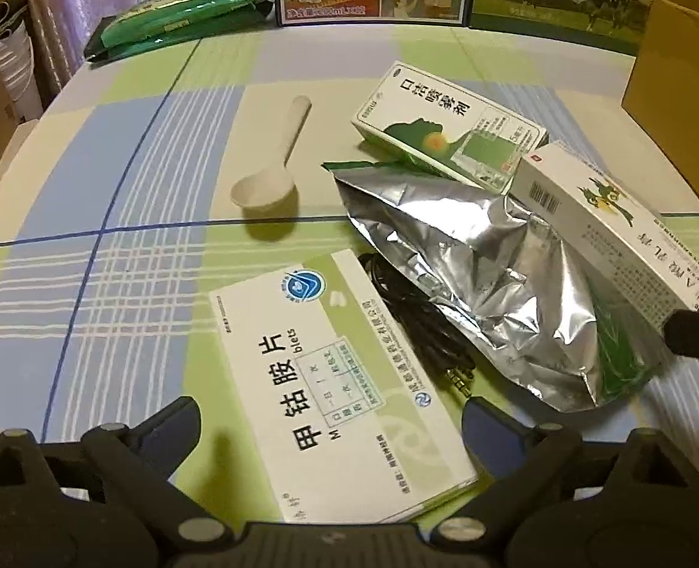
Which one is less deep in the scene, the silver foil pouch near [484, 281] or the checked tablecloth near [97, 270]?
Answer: The silver foil pouch.
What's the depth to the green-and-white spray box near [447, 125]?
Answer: 25.2 cm.
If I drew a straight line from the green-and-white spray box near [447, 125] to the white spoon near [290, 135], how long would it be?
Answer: 11.5 cm.
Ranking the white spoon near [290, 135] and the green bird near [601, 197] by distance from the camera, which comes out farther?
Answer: The white spoon.
